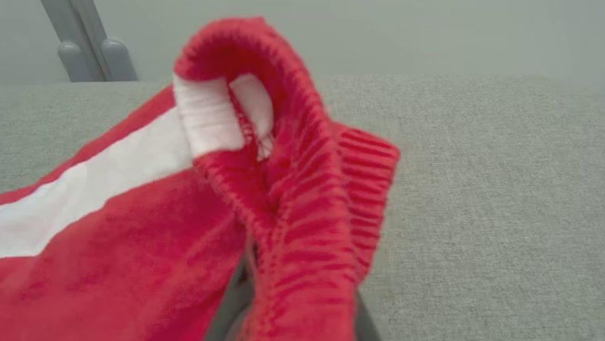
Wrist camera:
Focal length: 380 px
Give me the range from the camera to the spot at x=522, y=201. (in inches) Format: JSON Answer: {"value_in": 9.1}
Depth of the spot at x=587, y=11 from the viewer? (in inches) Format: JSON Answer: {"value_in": 24.9}
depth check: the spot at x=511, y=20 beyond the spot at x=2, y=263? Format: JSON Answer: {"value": true}
